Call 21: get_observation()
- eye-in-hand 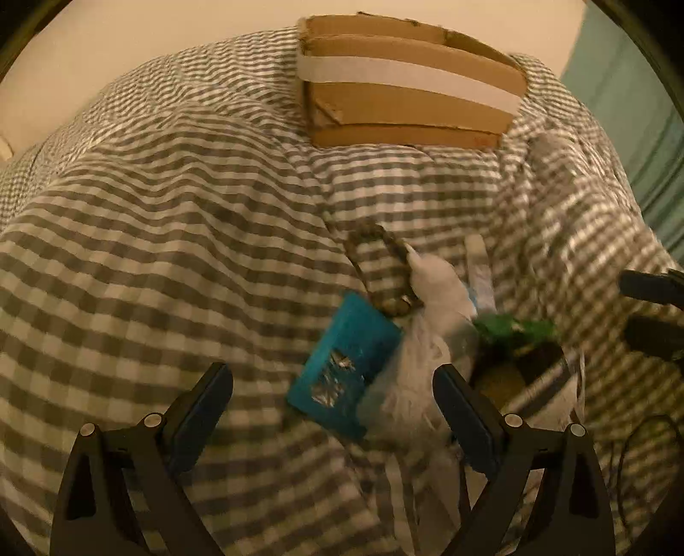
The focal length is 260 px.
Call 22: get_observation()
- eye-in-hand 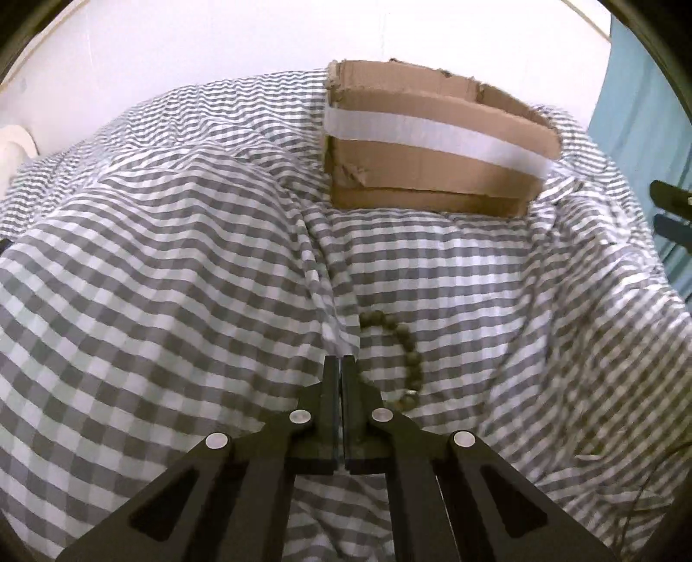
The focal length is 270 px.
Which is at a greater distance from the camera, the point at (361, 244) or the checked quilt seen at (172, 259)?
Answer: point at (361, 244)
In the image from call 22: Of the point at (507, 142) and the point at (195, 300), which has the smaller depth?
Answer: point at (195, 300)
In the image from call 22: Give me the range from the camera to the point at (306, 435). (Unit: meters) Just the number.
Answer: 0.071
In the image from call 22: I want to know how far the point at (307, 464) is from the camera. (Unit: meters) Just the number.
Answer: 0.063
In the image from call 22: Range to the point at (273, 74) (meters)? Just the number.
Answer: 0.400
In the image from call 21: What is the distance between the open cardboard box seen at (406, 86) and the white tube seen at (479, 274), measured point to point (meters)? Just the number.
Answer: 0.200
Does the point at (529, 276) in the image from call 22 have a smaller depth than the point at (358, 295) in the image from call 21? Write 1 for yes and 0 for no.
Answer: 0
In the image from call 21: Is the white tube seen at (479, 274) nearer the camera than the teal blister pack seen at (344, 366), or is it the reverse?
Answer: teal blister pack
